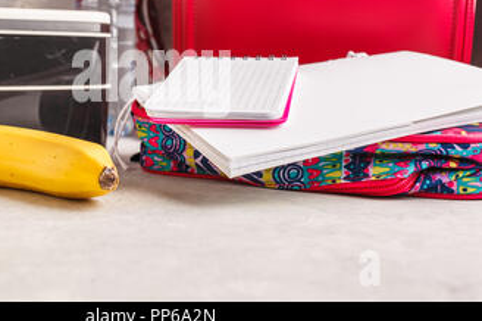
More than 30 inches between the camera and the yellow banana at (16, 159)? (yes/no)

No.

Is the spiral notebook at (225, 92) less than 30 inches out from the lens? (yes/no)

Yes.

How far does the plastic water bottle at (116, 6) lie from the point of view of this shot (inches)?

Roughly 30.4 inches from the viewpoint.

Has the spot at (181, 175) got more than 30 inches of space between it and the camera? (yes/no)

No.

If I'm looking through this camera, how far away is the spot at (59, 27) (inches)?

Depth: 22.5 inches.

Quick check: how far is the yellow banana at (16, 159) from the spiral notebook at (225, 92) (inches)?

They're about 5.3 inches apart.

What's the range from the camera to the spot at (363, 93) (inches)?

Roughly 20.3 inches.

